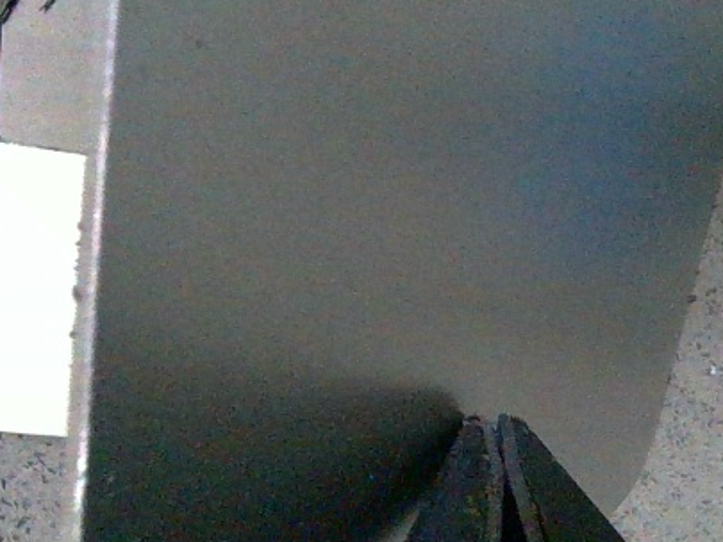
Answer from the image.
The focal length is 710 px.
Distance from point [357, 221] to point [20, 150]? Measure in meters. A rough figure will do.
approximately 0.16 meters

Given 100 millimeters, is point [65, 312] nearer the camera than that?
no

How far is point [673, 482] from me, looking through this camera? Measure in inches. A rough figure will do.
approximately 10 inches

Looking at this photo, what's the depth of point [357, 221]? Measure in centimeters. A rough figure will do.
approximately 8 centimeters

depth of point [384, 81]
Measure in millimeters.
approximately 74 millimeters

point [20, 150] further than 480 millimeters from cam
no

